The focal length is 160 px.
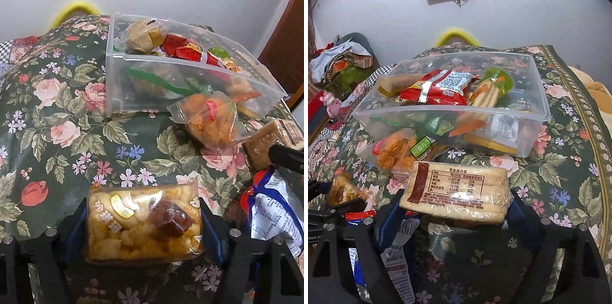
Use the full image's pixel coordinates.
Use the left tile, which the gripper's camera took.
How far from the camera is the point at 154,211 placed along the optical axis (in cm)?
9.0

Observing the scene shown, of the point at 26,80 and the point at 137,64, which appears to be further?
the point at 26,80

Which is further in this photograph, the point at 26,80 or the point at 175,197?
the point at 26,80

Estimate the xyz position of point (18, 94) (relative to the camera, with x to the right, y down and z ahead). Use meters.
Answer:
(-0.161, -0.072, 0.139)

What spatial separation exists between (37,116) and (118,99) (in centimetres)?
9.5

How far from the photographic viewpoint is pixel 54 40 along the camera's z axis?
255mm

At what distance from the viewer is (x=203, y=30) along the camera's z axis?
8.56 inches

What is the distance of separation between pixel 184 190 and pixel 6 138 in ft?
0.575

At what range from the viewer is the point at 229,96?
0.170 m

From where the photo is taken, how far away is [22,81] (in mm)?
149

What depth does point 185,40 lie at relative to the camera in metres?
0.175

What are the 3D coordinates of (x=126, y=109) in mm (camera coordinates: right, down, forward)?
(-27, -45, 170)

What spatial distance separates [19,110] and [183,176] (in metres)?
0.189

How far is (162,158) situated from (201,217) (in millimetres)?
68

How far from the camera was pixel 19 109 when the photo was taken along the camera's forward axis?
0.136 m

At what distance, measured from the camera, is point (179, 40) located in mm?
186

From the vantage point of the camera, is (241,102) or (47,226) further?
(241,102)

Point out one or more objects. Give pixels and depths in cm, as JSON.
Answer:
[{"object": "blue-and-white pouch", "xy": [274, 209], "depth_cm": 9.0}, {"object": "floral-covered tabletop", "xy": [42, 134], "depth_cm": 14.1}]
